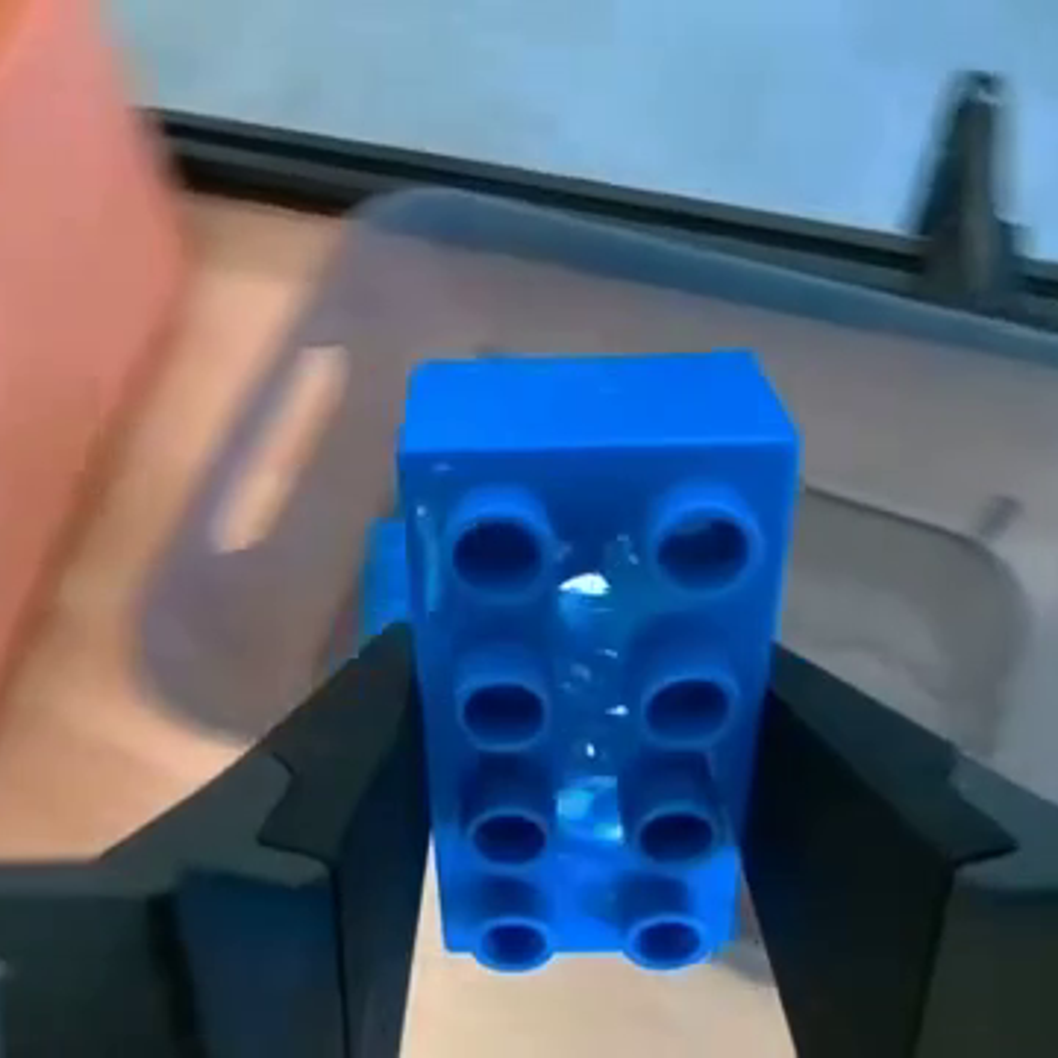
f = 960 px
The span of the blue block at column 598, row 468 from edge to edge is 31mm.
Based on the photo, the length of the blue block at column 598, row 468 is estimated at 62mm.
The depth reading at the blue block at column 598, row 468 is 77mm.
